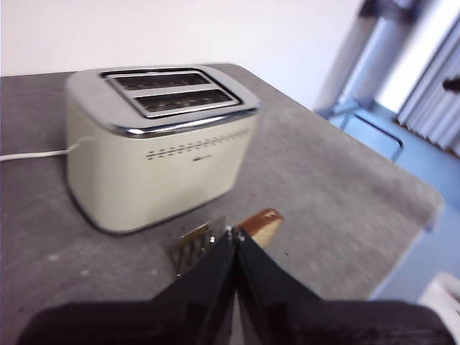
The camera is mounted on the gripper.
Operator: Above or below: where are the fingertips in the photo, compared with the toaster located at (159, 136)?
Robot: below
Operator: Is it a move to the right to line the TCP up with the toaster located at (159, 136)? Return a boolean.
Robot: false
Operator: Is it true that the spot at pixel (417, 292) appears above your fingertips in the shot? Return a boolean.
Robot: false
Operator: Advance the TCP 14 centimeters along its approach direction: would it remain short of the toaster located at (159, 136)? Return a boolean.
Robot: true
